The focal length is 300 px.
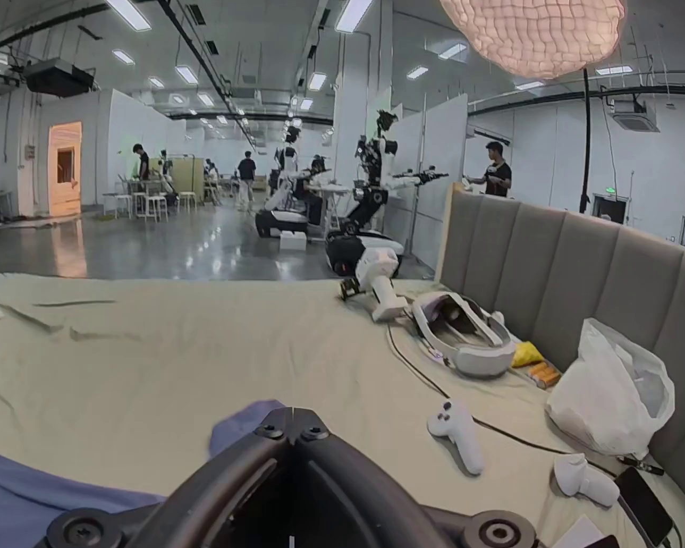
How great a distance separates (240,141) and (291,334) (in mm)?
6870

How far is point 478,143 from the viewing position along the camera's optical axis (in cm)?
731.6

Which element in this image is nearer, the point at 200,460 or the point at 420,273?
the point at 200,460

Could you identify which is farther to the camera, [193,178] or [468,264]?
[193,178]

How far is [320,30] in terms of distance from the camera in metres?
5.186

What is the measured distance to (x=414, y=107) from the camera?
6.558 metres

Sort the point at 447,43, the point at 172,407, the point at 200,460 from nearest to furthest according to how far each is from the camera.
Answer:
the point at 200,460 < the point at 172,407 < the point at 447,43

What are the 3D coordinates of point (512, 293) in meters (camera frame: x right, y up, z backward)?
(0.475, -0.052, -0.761)

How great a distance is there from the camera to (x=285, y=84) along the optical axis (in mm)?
6592

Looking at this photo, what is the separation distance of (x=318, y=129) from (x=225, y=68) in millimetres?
2928

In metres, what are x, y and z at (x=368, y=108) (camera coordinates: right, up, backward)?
(0.601, 3.305, -5.483)

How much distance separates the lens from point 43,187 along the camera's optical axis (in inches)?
167.63

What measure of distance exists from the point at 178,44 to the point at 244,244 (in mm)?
5507

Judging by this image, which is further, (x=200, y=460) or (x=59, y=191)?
(x=59, y=191)

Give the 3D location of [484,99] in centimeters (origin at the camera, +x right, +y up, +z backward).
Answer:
(393.2, 458.2, -669.2)

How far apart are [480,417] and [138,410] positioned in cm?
54.6

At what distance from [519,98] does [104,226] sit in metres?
9.305

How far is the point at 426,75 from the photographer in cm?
627.6

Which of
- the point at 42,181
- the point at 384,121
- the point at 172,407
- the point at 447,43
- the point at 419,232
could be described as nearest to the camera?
the point at 172,407

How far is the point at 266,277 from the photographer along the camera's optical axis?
96.93 inches

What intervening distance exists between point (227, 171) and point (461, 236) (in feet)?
21.203

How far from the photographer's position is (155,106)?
5.693 meters

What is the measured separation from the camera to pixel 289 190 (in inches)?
158.34
